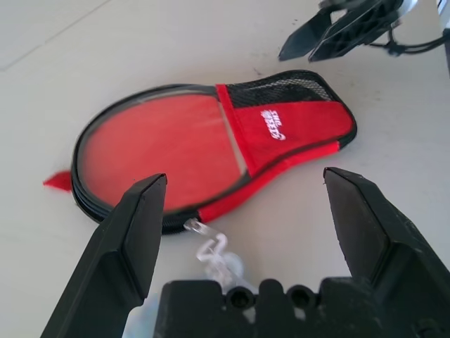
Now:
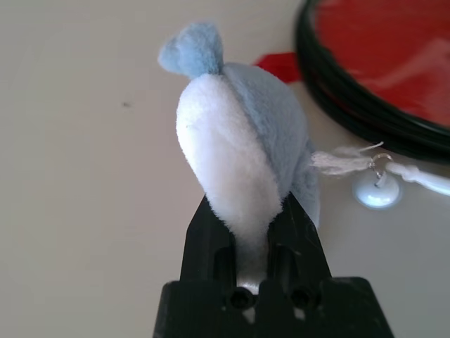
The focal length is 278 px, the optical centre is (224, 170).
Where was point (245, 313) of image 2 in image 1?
on the gripper
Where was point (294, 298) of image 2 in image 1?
on the gripper
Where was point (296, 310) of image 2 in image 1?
on the gripper
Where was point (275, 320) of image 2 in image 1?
on the gripper
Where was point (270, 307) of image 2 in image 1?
on the gripper
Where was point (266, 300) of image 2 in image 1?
on the gripper
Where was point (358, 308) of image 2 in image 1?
on the gripper
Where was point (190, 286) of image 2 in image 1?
on the gripper
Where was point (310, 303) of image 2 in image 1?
on the gripper
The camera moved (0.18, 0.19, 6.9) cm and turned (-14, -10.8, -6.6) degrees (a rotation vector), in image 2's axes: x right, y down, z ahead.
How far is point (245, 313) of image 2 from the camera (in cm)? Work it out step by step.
Match in image 1: it moves with the camera, so can't triangulate
Depth: about 5.8 cm
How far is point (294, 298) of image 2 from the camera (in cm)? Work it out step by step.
Match in image 1: it moves with the camera, so can't triangulate
Depth: about 6.5 cm
